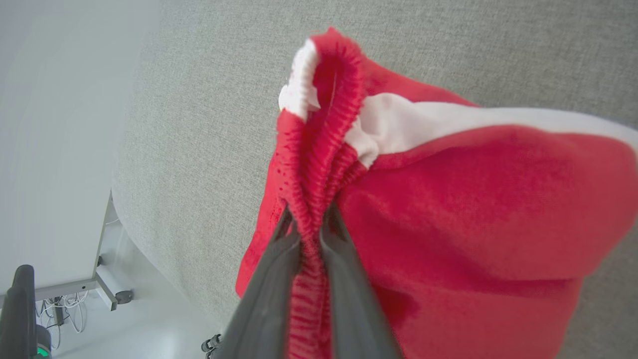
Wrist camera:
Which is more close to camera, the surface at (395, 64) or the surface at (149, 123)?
the surface at (395, 64)
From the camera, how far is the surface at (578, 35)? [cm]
approx. 9.5 cm
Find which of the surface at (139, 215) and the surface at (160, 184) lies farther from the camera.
the surface at (139, 215)
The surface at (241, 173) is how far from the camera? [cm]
approx. 19.3 cm
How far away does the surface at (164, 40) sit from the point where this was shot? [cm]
approx. 27.3 cm
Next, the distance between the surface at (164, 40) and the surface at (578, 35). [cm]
approx. 35.0 cm
